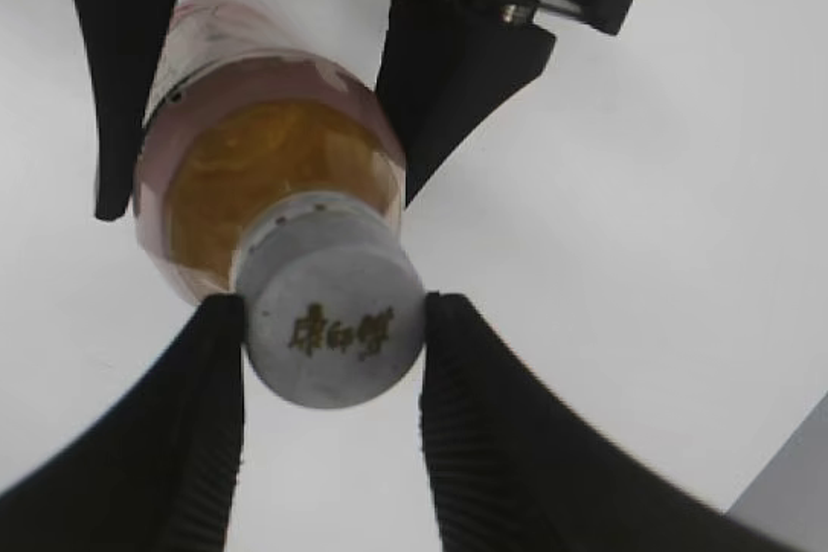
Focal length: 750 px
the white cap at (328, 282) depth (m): 0.107
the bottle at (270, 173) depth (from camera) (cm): 13.6
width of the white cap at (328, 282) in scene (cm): 2.6
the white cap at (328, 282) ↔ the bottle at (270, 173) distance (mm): 35
